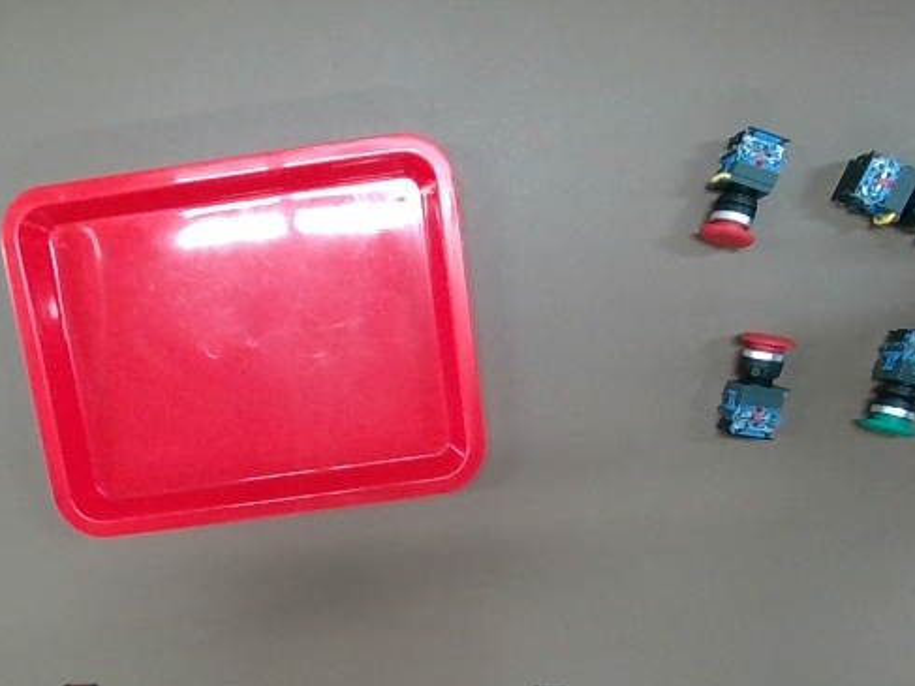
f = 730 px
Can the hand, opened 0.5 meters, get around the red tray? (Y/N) Y
